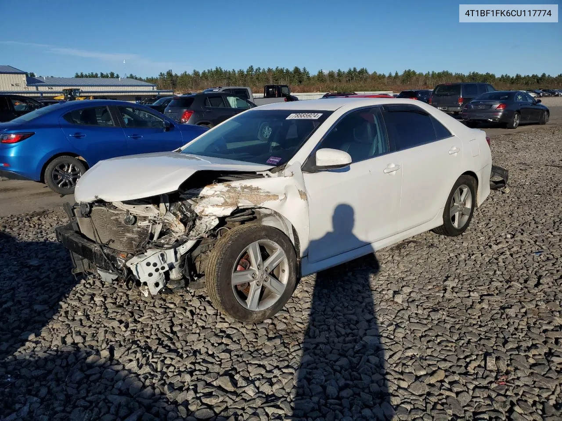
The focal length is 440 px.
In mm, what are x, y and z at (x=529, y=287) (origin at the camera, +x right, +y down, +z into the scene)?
(2313, 718, 4105)

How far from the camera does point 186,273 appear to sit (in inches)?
131

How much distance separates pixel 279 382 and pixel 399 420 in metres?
0.77

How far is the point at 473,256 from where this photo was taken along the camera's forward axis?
15.9 ft

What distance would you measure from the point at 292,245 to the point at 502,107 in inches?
680

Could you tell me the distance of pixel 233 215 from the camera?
343cm

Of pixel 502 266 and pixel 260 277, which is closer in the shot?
pixel 260 277

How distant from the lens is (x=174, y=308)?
3852mm

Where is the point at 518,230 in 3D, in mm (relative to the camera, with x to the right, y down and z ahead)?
(3067, 253, 5695)

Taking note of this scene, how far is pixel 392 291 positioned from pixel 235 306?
1.56 meters

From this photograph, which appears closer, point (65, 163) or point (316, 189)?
point (316, 189)

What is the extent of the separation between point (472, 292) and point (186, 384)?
2.65 meters

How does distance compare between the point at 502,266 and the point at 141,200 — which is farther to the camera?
the point at 502,266

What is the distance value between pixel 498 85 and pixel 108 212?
8765 cm

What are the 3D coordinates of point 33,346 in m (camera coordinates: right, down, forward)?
(-1.86, 1.02, 3.31)

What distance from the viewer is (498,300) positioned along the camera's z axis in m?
3.87

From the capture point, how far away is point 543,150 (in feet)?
40.5

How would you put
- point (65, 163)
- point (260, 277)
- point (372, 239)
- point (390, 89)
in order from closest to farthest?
point (260, 277) < point (372, 239) < point (65, 163) < point (390, 89)

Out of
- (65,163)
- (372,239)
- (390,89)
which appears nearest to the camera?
(372,239)

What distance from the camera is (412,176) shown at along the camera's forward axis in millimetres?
4457

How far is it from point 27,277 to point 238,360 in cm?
268

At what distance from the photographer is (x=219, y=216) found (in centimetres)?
329

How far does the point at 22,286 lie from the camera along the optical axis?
426 cm
